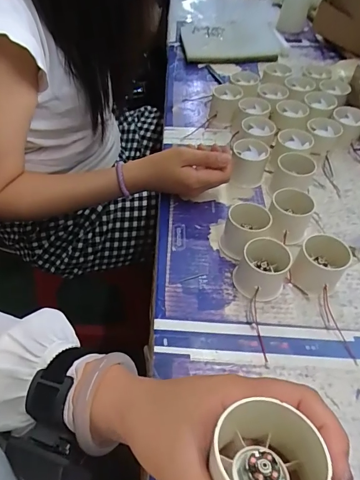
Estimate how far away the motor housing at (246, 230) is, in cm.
45.2
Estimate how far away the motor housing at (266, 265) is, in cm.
42.3
